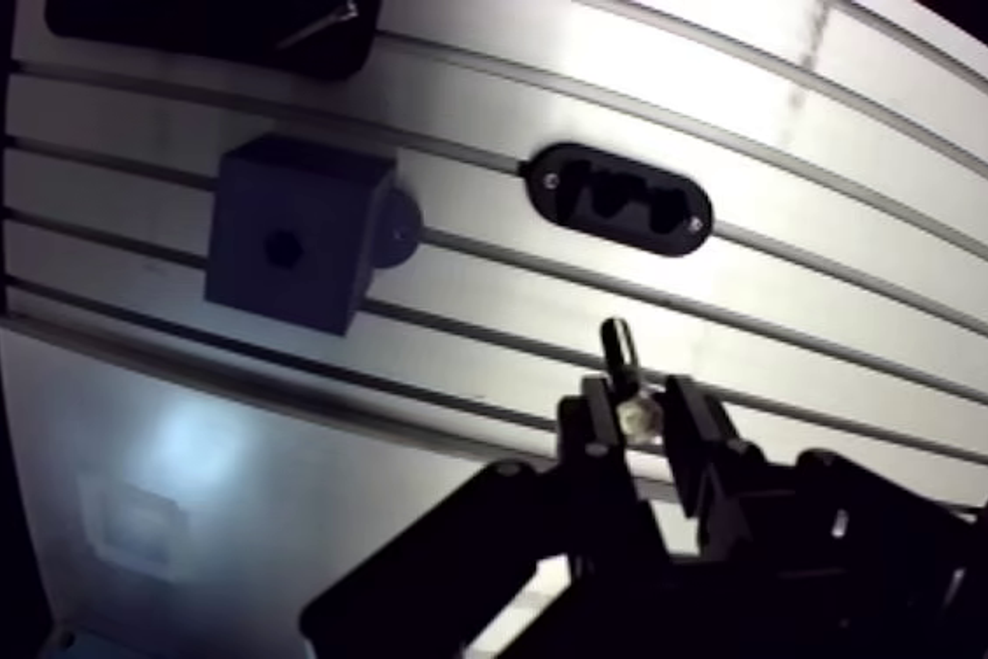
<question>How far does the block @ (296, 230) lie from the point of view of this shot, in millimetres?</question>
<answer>292</answer>
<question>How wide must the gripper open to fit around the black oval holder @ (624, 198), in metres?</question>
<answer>0.045</answer>
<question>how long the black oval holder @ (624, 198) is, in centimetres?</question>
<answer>10.8</answer>
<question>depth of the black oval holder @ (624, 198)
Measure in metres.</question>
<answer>0.342</answer>
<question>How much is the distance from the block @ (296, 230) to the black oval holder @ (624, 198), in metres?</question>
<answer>0.165</answer>
